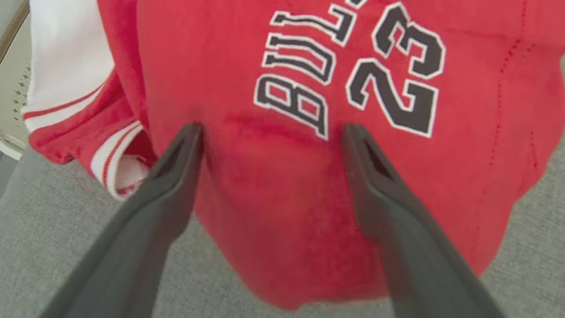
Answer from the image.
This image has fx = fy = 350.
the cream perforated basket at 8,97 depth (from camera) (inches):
17.5
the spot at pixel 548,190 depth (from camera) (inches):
6.4
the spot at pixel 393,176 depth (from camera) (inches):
3.4
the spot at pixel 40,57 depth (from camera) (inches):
6.3
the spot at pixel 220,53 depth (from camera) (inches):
4.0
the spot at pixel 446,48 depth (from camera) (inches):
4.2
